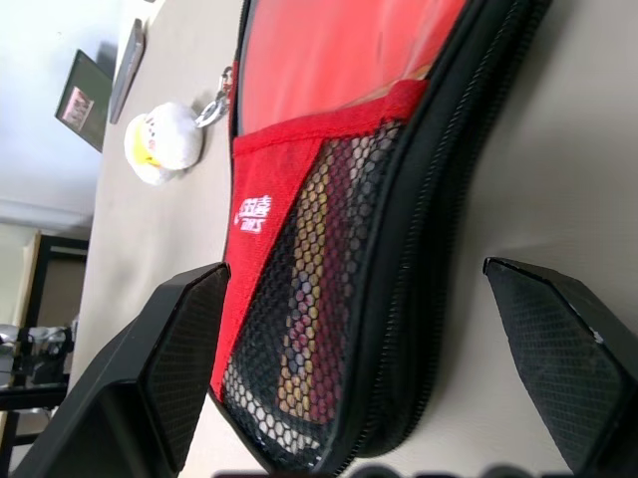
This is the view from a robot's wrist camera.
Which is farther out, the table tennis paddle @ (x=317, y=300) or pixel (x=491, y=389)? the table tennis paddle @ (x=317, y=300)
I'm checking: pixel (x=258, y=327) further than 400 mm from the camera? no
Which lies at a shorter distance from the camera: pixel (x=336, y=211) or pixel (x=530, y=254)? pixel (x=530, y=254)
Order pixel (x=603, y=345) and pixel (x=420, y=206) by distance to the camera: which is closest? pixel (x=603, y=345)
Say the depth of pixel (x=531, y=48). Give it in millimeters. approx. 103 mm
how far is it pixel (x=491, y=389) to the table tennis paddle @ (x=317, y=300)
Give it in millimeters. approx. 53 mm
